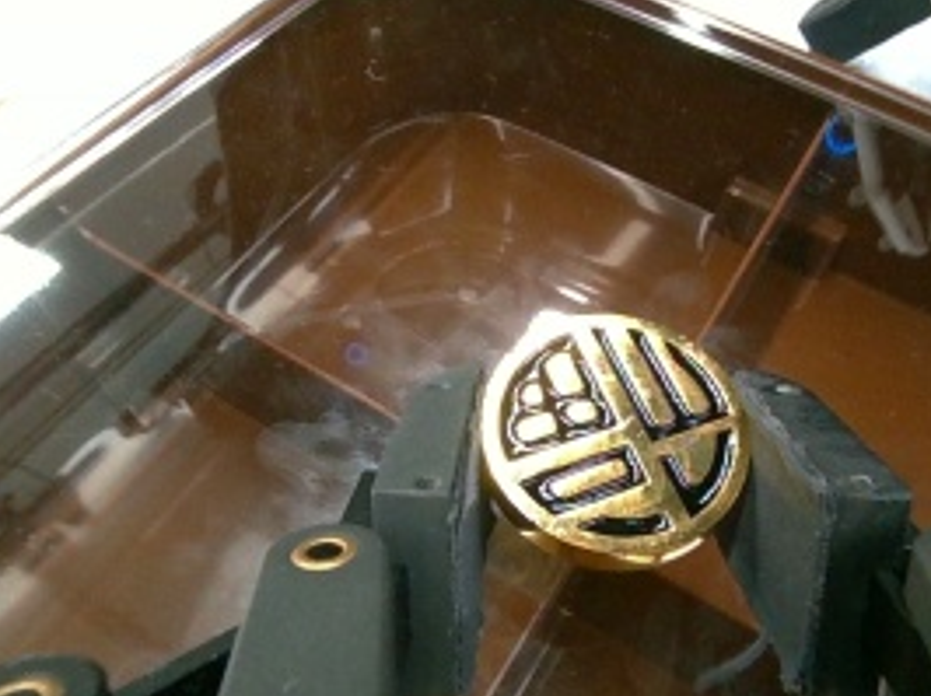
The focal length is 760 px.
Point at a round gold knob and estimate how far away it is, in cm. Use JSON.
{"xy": [614, 424], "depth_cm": 9.3}
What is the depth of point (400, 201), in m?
0.23
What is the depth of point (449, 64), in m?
0.23
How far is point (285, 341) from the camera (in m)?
0.20
